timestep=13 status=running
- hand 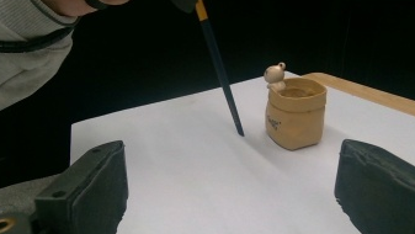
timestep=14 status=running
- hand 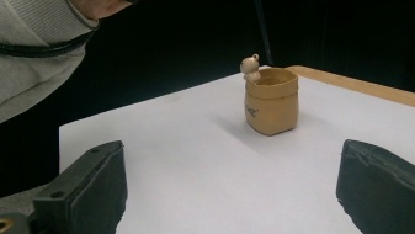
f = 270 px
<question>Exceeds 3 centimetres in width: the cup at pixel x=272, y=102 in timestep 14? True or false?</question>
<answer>True</answer>
